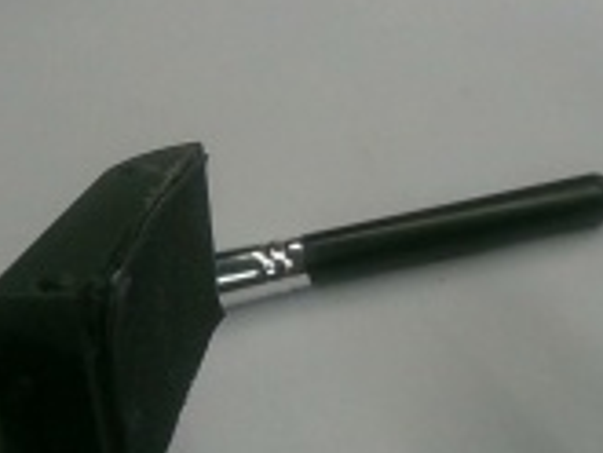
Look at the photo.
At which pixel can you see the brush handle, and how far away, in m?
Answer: (444, 231), 0.182 meters
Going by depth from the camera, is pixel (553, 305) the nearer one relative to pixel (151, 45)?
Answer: yes
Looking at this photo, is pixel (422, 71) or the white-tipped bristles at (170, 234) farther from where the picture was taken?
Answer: white-tipped bristles not visible
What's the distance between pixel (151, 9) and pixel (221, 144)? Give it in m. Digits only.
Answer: 0.072
